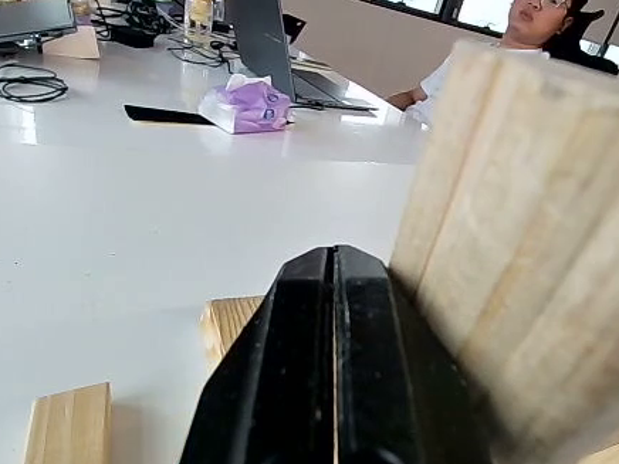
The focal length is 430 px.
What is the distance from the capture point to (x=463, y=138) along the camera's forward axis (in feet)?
0.225

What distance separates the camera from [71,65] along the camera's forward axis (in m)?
0.806

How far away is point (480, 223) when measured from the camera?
6.6 centimetres

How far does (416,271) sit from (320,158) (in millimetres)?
635

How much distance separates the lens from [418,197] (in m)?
0.080

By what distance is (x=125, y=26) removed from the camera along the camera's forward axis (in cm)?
112.2

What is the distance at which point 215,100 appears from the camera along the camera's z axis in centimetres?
70.6

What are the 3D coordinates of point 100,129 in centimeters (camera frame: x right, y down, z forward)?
(-28.2, -13.8, 59.1)

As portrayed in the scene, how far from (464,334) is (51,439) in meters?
0.219

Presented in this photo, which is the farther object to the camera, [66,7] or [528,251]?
[66,7]

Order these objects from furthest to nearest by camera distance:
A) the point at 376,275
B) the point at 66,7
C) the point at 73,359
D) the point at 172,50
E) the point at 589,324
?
the point at 172,50
the point at 66,7
the point at 73,359
the point at 376,275
the point at 589,324

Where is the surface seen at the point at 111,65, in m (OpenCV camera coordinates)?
(-0.392, -0.330, 0.868)

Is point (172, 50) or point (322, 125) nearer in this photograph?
point (322, 125)

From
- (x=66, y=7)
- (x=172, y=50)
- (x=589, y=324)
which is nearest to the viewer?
(x=589, y=324)

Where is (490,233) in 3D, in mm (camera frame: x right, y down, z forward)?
(28, 0, 65)

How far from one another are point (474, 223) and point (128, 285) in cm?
32.5

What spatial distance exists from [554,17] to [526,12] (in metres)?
0.078

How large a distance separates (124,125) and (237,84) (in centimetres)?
19.1

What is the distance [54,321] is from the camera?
0.297 m

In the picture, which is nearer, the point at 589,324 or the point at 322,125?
the point at 589,324

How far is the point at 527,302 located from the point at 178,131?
65.6 cm

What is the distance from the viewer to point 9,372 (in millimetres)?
258

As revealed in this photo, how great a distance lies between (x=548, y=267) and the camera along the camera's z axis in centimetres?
5.9
